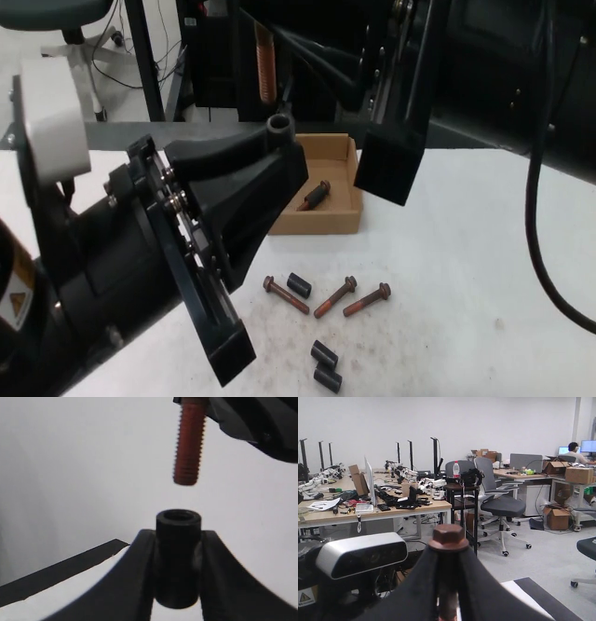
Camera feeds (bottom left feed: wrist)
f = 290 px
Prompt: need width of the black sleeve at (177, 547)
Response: 1.3 centimeters

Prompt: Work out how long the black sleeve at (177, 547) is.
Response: 3.5 centimeters

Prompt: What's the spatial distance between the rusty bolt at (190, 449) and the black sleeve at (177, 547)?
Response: 3.8 centimeters

